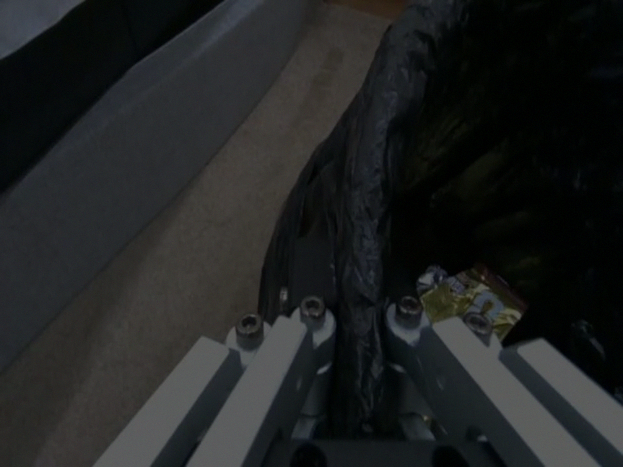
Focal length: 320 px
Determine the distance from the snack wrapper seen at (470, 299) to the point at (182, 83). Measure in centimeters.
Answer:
46.0 cm
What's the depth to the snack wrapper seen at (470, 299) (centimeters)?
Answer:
25.4 cm
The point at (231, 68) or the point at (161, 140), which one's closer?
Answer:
the point at (161, 140)
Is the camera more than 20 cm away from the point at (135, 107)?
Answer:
yes
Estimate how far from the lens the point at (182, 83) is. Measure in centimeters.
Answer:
49.1 cm
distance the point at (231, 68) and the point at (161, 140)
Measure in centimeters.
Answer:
16.9 cm
